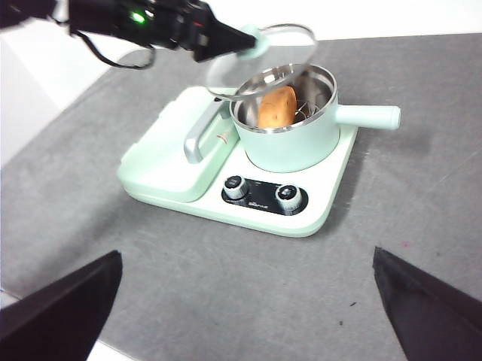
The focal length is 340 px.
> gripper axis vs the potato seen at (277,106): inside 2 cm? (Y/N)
N
